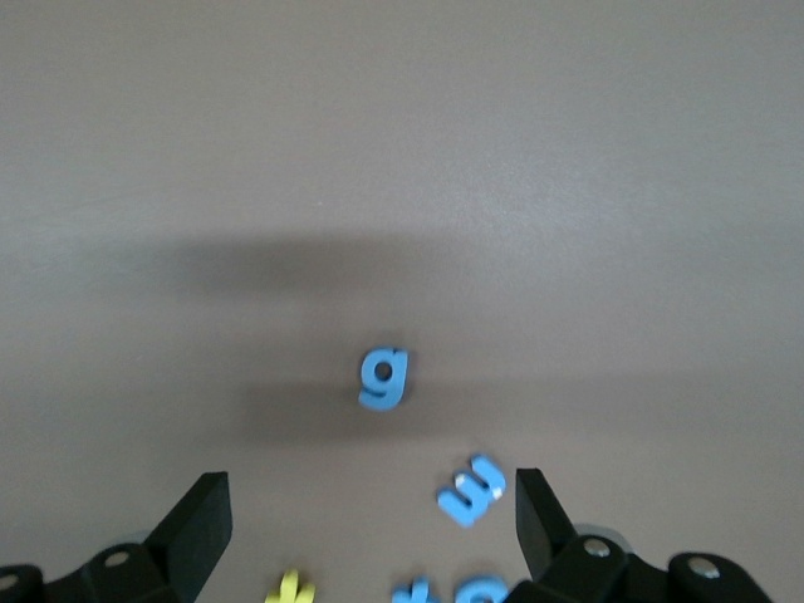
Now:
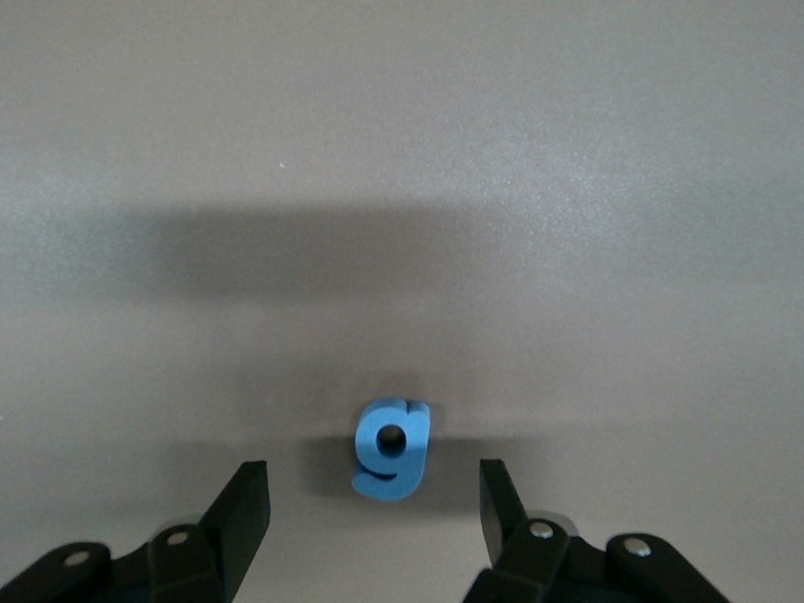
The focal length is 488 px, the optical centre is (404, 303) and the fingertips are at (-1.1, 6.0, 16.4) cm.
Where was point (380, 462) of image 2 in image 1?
[375, 385]
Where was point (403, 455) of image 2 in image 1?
[390, 380]
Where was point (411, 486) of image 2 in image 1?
[395, 401]
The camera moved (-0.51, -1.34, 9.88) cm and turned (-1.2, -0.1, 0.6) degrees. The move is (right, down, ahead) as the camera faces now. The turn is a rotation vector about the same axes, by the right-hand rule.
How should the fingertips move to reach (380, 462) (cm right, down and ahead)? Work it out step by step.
Match in image 1: (375, 385)
Lens distortion: small
With the camera's turn undone = (375, 385) rotated by (1.2, 0.1, -0.6) degrees = (377, 375)
Parallax in y = 375 − 462 = -87 px
Pixels from centre = 375 − 303 = 72 px
Depth = (focal length × move down − pixels from centre × move ahead) ÷ parallax = (488 × (-1.34) − 72 × 9.88) ÷ (-87) = (-653.92 − 711.36) ÷ (-87) = -1365.28 ÷ (-87) = 15.7 cm
Right of the camera = (x − centre x) × depth ÷ focal length = (380 − 404) × 15.7 ÷ 488 = -0.8 cm
Down from the camera = (y − centre y) × depth ÷ focal length = (462 − 303) × 15.7 ÷ 488 = 5.1 cm
Offset = (right, down, depth) − fingertips = (-0.8, 5.1, 15.7) − (-1.1, 6.0, 16.4) = (0.3, -0.9, -0.7) cm
Between the fingers? yes
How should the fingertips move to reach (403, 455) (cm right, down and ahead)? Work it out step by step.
Match in image 1: (390, 380)
Lens distortion: small
With the camera's turn undone = (390, 380) rotated by (1.2, 0.1, -0.6) degrees = (392, 370)
Parallax in y = 370 − 455 = -85 px
Pixels from centre = 370 − 303 = 67 px
Depth = (focal length × move down − pixels from centre × move ahead) ÷ parallax = (488 × (-1.34) − 67 × 9.88) ÷ (-85) = (-653.92 − 661.96) ÷ (-85) = -1315.88 ÷ (-85) = 15.5 cm
Right of the camera = (x − centre x) × depth ÷ focal length = (403 − 404) × 15.5 ÷ 488 = 0.0 cm
Down from the camera = (y − centre y) × depth ÷ focal length = (455 − 303) × 15.5 ÷ 488 = 4.8 cm
Offset = (right, down, depth) − fingertips = (0.0, 4.8, 15.5) − (-1.1, 6.0, 16.4) = (1.1, -1.2, -0.9) cm
Between the fingers? maybe
